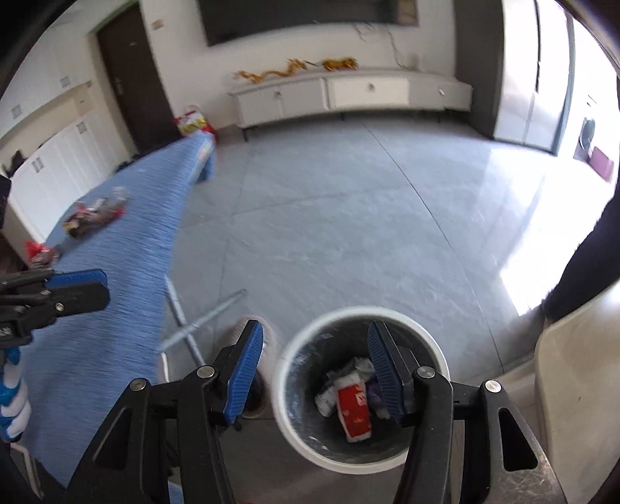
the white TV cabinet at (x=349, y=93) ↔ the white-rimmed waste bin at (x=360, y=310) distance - 1.562 metres
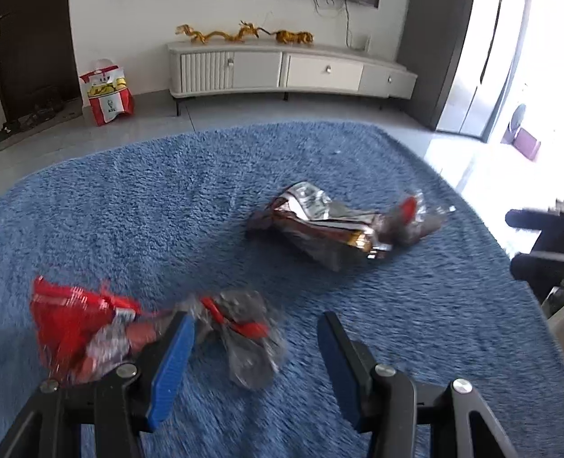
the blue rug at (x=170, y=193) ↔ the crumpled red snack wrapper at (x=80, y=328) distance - 0.171 metres
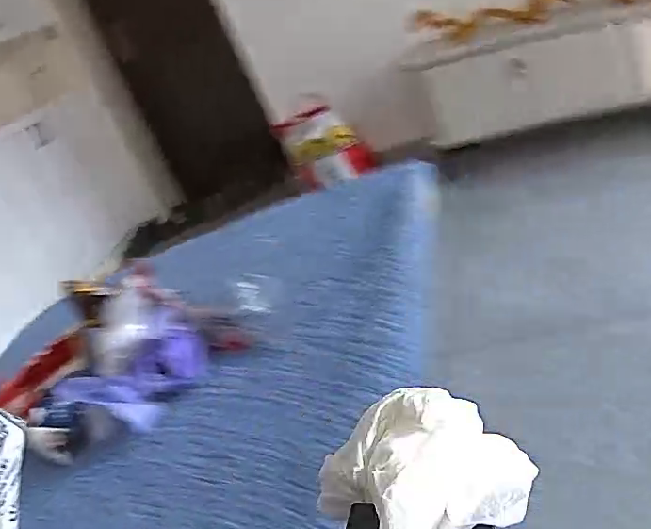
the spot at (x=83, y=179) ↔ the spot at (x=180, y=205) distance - 0.568 metres
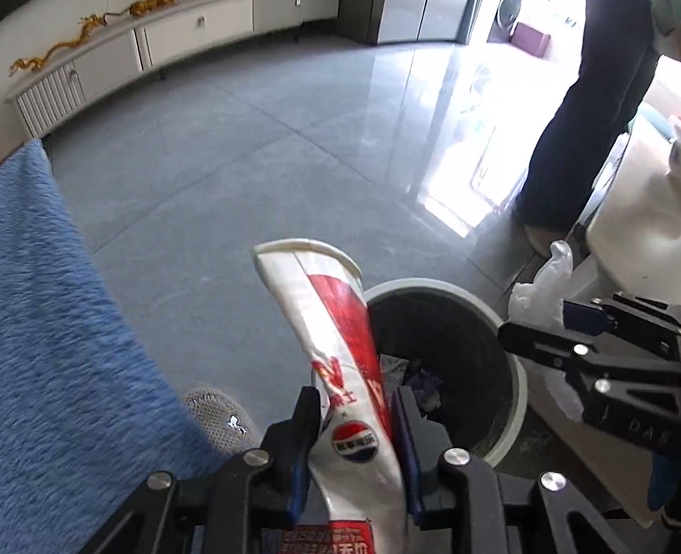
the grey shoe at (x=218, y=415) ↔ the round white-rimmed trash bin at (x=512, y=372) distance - 0.430 metres
